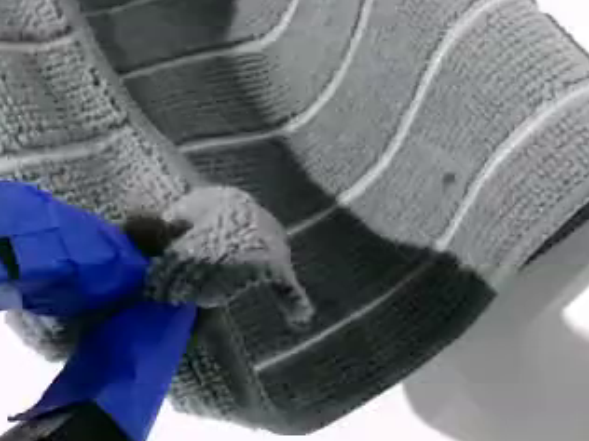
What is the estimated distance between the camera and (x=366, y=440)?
23.1 centimetres

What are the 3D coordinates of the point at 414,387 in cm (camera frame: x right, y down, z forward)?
(3.1, 4.3, 21.8)

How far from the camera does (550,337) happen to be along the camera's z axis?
190 mm

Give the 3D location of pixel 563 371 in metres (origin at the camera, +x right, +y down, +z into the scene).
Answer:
(0.059, 0.033, 0.189)

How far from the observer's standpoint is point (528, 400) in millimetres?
196

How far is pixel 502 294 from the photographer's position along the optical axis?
0.197 metres

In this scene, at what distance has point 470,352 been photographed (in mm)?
205

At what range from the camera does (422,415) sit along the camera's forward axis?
0.218m

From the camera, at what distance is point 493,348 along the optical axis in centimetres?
20.1

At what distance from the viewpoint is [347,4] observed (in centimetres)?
20.4

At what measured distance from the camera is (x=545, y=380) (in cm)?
19.3

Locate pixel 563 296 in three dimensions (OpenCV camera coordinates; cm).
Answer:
(5.8, 1.7, 18.7)
